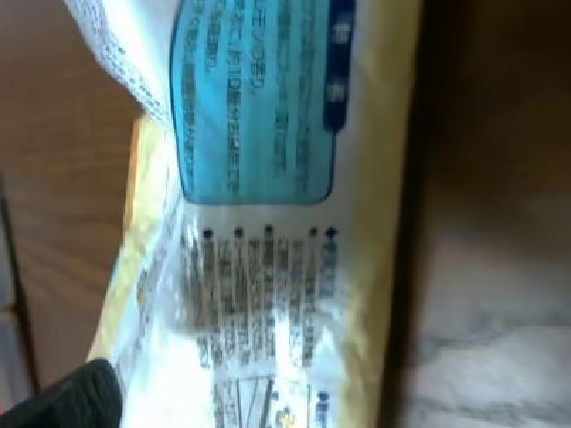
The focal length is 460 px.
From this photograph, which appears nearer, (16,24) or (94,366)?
(94,366)

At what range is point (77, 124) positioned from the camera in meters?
0.239

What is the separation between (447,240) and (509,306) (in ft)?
0.073

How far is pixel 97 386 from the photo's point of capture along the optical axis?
3.38 inches

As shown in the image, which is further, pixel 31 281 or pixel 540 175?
pixel 31 281

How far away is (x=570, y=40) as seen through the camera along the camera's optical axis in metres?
0.090

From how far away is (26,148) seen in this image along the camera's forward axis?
11.23 inches

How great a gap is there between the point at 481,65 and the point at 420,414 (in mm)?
97

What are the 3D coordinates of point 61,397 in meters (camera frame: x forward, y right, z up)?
(0.076, -0.035, -0.029)

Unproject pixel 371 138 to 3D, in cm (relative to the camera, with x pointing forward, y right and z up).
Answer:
(10.2, 2.0, 1.7)

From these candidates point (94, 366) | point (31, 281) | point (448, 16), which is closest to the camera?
point (94, 366)

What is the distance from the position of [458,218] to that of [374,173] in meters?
0.027

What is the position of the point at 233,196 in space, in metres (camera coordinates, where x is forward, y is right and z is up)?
(0.100, -0.011, 0.004)

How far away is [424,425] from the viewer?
0.424 feet

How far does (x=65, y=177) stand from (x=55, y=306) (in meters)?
0.089

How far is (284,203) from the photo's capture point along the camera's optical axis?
101 mm

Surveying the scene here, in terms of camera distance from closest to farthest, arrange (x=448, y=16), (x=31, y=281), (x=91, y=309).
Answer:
1. (x=448, y=16)
2. (x=91, y=309)
3. (x=31, y=281)

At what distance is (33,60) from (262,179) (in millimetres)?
218

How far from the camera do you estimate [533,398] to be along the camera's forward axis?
10.6 cm

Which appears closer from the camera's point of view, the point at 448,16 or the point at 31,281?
the point at 448,16

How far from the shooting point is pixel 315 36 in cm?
9.2

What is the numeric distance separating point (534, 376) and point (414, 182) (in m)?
0.057

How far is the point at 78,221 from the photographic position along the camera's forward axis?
25.7 centimetres
